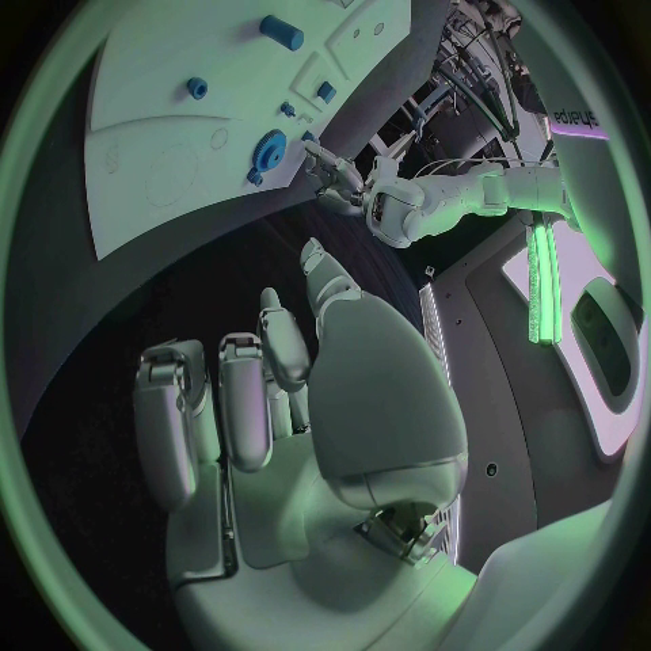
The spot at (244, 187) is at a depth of 26 centimetres.
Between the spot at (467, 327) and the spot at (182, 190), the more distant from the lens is the spot at (467, 327).
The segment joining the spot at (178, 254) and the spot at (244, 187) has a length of 14 centimetres.
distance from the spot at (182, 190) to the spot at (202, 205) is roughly 5 centimetres
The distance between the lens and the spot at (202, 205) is 20 centimetres.
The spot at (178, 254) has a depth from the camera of 23 centimetres.
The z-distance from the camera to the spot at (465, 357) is 138 centimetres.
